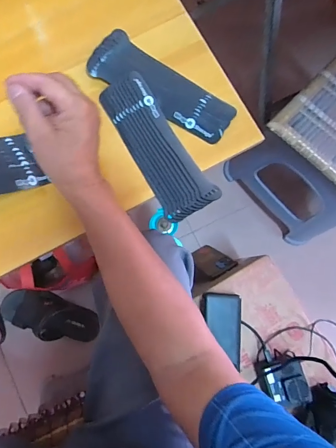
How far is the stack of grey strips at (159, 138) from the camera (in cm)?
43.8
